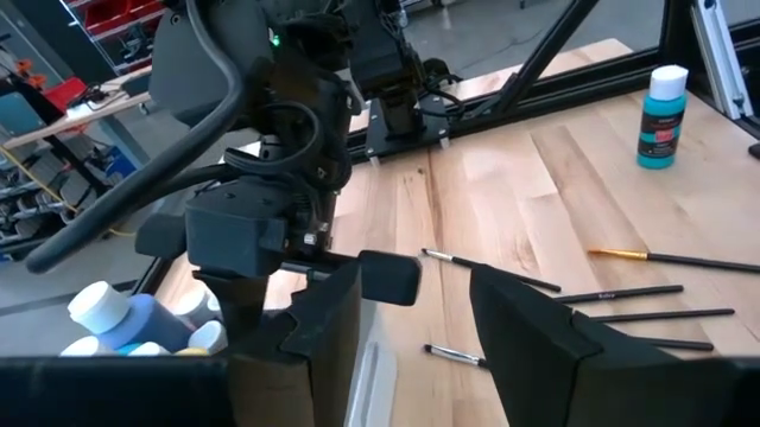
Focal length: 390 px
The real width of the white cap at column 99, row 306 is roughly 1.1 in.
Along its longest axis, the bottle at column 666, row 96 measures 3.9 in.
The white cap at column 99, row 306 is at a depth of 8.0 in.
The bottle at column 666, row 96 appears at a camera distance of 13.7 in.
